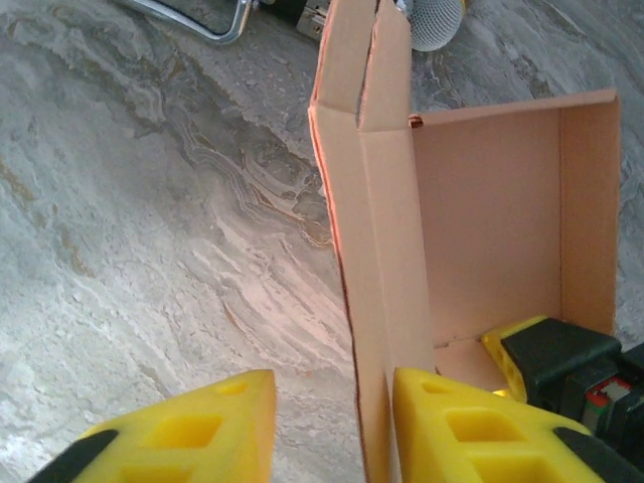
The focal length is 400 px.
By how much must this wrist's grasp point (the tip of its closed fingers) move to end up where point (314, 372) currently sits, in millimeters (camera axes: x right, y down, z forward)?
(-10, 53, 173)

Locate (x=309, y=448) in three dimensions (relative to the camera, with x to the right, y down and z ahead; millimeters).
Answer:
(-11, 135, 258)

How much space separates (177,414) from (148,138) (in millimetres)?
222

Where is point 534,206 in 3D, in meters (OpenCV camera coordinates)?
(0.122, -0.021, 0.230)

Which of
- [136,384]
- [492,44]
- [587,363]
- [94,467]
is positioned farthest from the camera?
[492,44]

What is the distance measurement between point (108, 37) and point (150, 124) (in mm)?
61

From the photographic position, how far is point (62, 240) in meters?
0.227

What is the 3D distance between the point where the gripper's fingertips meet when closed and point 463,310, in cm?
17.1

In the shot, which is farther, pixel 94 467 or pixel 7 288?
pixel 7 288

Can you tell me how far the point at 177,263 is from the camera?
0.808ft

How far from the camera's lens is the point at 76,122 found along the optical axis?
0.778ft

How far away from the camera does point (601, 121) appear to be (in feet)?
0.655

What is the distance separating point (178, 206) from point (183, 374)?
104 mm

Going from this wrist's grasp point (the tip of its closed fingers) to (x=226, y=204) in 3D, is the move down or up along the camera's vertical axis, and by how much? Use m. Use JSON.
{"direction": "up", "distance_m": 0.060}

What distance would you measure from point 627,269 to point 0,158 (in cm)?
51.1

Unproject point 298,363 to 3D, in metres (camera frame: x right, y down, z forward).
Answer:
(-0.019, 0.081, 0.263)

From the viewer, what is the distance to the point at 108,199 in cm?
23.8

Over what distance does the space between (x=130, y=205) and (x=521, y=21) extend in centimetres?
38.9

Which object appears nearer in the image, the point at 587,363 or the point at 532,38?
the point at 587,363

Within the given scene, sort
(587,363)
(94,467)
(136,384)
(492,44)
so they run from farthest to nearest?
1. (492,44)
2. (136,384)
3. (587,363)
4. (94,467)

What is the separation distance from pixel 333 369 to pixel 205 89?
0.210 m

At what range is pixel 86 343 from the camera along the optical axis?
8.81 inches

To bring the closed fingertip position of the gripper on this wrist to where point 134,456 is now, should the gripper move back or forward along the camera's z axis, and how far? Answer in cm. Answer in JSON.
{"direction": "back", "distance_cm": 3.6}

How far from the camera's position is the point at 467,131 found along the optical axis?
0.694 feet

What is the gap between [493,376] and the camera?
22.8cm

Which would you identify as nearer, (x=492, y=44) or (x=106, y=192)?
(x=106, y=192)

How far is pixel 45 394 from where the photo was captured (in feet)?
0.702
